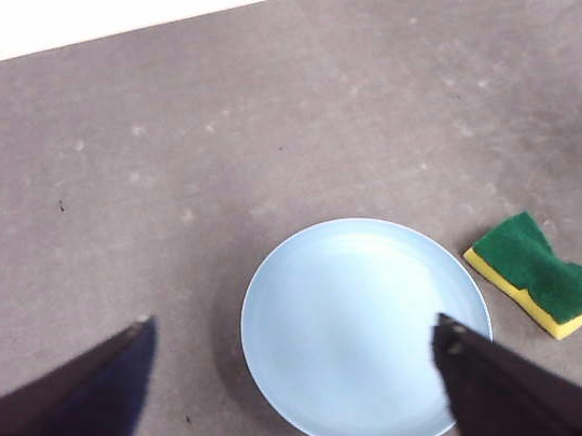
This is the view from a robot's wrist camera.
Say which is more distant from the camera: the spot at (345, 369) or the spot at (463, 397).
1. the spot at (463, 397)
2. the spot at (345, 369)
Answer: 2
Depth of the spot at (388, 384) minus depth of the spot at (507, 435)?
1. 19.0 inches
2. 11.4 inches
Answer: 2
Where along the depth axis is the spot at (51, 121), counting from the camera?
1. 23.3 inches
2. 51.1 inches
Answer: 1
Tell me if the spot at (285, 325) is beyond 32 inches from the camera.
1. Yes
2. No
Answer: 2
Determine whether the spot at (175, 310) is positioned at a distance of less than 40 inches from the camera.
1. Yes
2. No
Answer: 1
